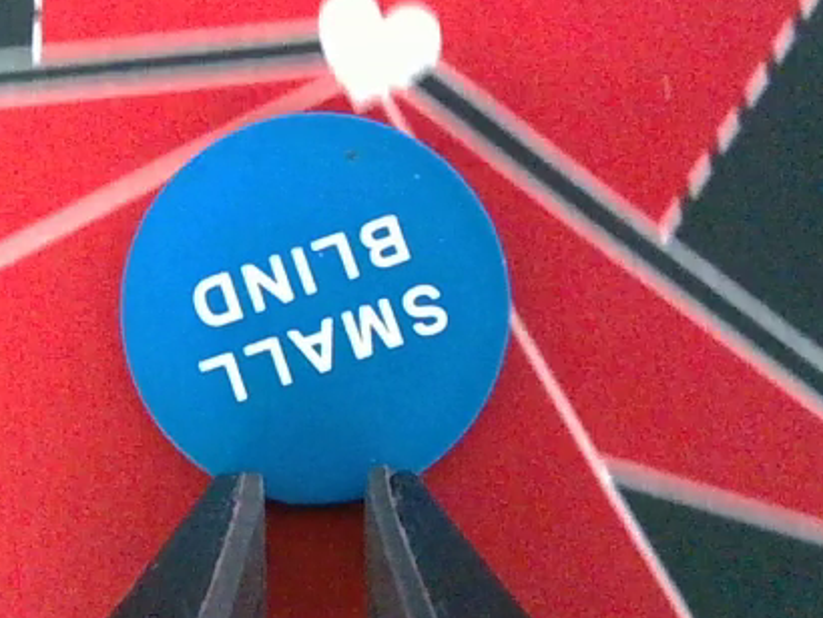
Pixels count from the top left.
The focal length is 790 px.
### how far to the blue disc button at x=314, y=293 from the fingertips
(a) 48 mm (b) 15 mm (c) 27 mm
(c)

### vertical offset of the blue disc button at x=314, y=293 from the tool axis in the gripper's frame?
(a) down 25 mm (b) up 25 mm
(b)

